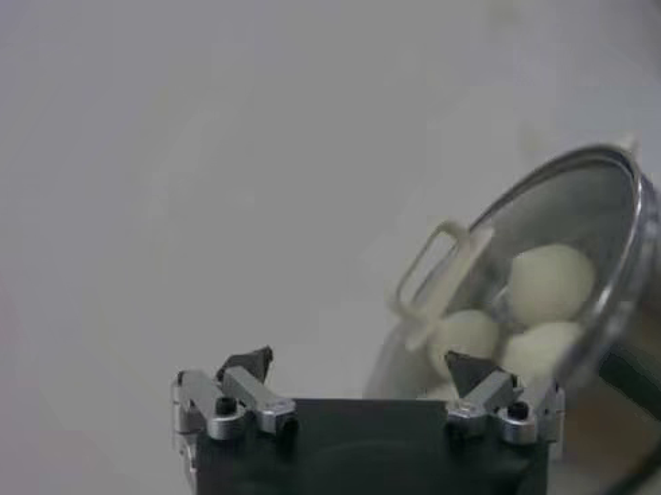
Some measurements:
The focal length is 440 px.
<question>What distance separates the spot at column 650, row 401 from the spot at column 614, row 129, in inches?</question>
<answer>27.2 in</answer>
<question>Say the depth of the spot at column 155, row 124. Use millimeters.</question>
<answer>664 mm</answer>
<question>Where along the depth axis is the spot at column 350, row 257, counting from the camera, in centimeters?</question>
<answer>68.3 cm</answer>
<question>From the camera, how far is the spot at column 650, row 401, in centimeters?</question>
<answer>21.6 cm</answer>
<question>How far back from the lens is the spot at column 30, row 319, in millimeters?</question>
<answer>626 mm</answer>
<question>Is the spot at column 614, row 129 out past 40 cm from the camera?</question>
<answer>yes</answer>
